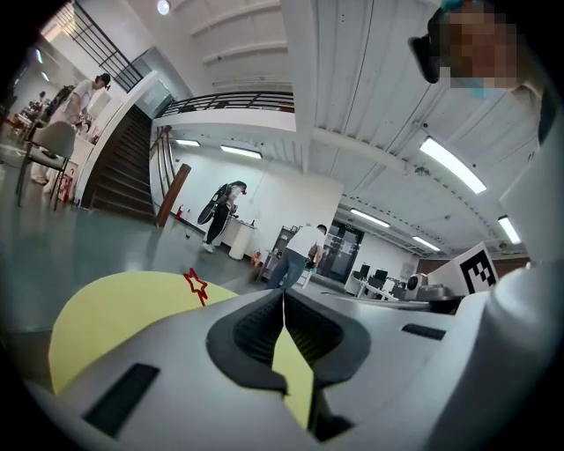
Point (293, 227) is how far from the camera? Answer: Maybe 2.71 m.
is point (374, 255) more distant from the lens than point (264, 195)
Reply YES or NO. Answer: YES
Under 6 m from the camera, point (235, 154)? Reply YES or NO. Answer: YES
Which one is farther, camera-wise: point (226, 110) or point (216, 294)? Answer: Probably point (226, 110).
